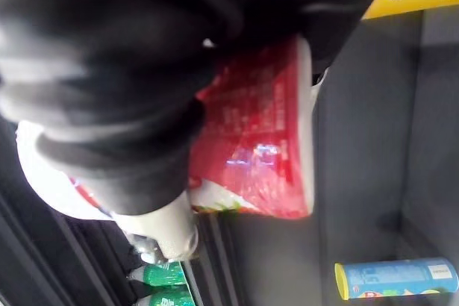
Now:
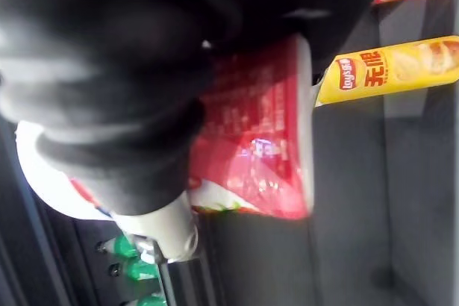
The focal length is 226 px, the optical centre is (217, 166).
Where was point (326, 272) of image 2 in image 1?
[332, 217]
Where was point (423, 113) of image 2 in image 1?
out of view
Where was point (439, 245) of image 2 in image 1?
out of view
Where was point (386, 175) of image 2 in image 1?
[412, 115]
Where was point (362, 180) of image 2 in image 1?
[384, 121]
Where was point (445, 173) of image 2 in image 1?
out of view
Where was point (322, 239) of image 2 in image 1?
[332, 185]
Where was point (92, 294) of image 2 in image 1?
[99, 239]
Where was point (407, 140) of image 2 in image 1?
[445, 73]
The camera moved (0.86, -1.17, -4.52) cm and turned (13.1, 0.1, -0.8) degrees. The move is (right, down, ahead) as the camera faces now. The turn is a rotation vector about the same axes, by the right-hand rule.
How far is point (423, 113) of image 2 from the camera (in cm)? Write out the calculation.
Same point in image 1: out of view, so can't triangulate
Depth ≈ 38.0 cm
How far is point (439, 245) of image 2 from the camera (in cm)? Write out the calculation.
Same point in image 1: out of view, so can't triangulate
Depth ≈ 37.2 cm
